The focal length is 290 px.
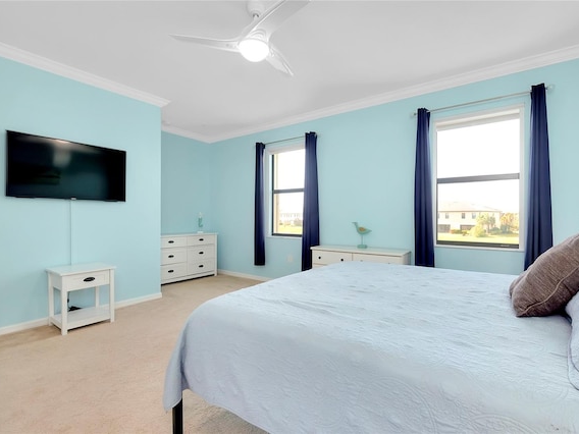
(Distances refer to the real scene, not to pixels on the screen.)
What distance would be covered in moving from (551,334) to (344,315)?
0.74 metres

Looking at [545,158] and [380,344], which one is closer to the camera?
[380,344]

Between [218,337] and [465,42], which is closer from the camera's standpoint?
[218,337]

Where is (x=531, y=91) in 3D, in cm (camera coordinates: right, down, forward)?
(236, -123, 283)

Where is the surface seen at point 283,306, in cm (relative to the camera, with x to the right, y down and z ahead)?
(-3, 43, 139)

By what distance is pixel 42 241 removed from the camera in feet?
9.68

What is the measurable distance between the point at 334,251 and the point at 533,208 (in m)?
2.08

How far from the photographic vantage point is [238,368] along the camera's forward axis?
4.07 feet

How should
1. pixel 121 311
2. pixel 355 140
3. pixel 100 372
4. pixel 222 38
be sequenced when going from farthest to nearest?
pixel 355 140 → pixel 121 311 → pixel 222 38 → pixel 100 372

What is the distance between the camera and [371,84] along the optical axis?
342 cm

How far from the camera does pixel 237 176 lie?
5.37 meters

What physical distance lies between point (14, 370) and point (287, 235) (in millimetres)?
3492

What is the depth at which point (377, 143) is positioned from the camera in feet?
12.6

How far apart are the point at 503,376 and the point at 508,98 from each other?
325 cm

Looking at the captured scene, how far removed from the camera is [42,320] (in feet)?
9.67

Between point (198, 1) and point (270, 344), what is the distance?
2.35 m

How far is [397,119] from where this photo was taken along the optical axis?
145 inches

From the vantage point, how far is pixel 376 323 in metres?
1.17

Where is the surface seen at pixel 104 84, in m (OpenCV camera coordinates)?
(-2.13, -1.53, 3.35)

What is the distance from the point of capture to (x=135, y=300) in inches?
146

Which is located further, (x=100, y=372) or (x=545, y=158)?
(x=545, y=158)

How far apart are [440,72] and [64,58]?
3.89 metres

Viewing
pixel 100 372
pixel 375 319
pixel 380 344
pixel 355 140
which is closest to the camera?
pixel 380 344
